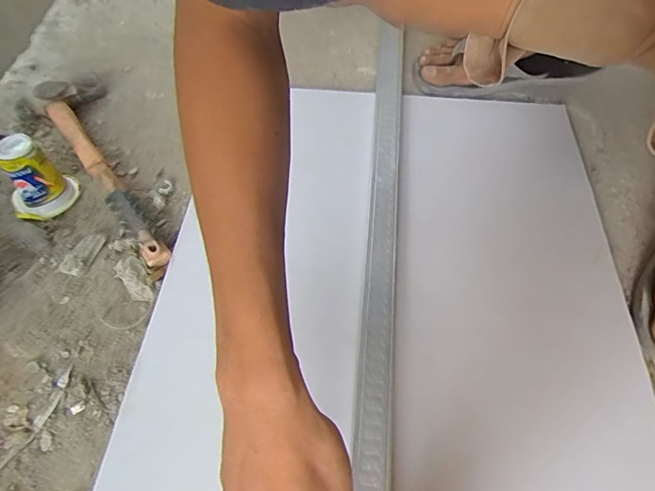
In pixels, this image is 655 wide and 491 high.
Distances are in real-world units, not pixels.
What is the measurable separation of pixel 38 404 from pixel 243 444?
0.963 feet

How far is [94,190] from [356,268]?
0.364 meters

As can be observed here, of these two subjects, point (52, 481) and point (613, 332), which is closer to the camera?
point (52, 481)

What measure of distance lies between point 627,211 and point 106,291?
62.6cm

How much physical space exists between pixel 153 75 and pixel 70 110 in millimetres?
139

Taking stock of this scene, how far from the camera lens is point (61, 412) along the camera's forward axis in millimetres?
418

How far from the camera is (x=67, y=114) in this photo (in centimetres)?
59.0

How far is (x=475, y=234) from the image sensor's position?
539 mm

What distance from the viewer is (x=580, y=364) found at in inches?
17.65

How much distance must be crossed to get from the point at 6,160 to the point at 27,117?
0.536ft

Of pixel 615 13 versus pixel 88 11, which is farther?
pixel 88 11

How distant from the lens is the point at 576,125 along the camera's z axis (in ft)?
2.017

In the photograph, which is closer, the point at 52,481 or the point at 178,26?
the point at 178,26

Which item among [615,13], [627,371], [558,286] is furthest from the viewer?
[558,286]

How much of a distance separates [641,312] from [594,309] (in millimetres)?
43

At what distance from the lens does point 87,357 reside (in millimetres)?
442

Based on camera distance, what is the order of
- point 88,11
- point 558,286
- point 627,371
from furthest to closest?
1. point 88,11
2. point 558,286
3. point 627,371

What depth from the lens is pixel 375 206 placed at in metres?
0.509

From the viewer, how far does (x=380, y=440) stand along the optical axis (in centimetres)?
37.7

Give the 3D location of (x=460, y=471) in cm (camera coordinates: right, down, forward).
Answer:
(12.1, 20.5, 39.5)

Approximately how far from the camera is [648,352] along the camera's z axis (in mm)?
442

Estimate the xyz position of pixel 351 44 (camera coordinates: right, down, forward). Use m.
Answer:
(0.039, -0.329, 0.712)

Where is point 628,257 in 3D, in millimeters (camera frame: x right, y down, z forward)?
(356, 14, 514)
